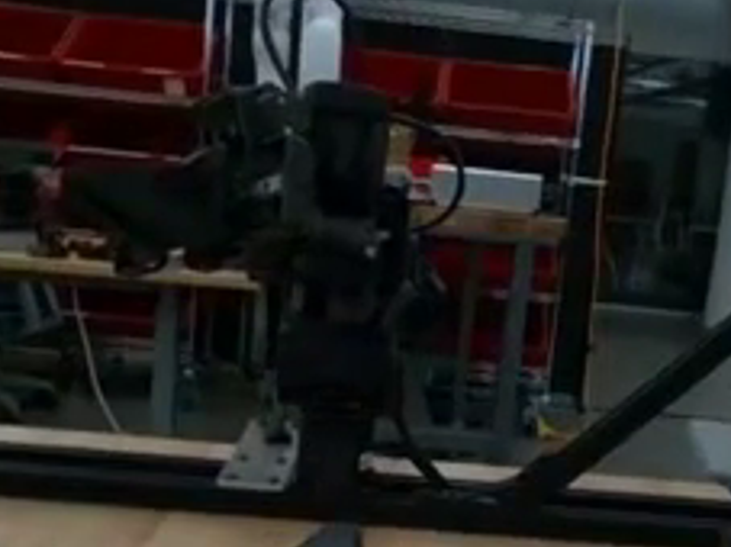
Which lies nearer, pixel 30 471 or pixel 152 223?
pixel 152 223

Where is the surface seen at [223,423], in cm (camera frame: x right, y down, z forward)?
(-46.7, 50.5, 352.1)

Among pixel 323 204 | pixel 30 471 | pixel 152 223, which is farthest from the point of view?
pixel 30 471

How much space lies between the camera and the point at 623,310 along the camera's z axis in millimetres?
5011

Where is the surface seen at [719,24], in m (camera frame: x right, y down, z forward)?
(1.724, -1.206, 5.078)

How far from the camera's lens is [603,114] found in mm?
4471

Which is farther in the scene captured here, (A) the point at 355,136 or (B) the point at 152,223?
(A) the point at 355,136

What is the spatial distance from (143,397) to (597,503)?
3.002 m

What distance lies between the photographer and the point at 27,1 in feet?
13.740

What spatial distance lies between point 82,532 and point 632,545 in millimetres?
394

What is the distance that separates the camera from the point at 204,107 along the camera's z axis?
0.733 m

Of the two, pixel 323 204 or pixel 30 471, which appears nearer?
pixel 323 204

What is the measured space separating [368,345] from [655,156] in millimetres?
4574

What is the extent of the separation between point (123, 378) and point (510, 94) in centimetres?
177.6

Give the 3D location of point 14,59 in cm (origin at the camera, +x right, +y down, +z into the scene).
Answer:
(-117.2, -70.9, 376.3)

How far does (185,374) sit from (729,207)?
9.519ft

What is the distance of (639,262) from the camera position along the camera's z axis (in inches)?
197.50

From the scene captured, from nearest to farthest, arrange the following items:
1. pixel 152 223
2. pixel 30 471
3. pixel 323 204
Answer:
pixel 152 223
pixel 323 204
pixel 30 471

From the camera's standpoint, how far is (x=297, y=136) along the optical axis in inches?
25.77

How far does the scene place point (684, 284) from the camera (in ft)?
16.438

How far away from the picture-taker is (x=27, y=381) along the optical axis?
363.4 centimetres

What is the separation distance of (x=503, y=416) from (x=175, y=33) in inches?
69.76

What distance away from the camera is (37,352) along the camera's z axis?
3645mm
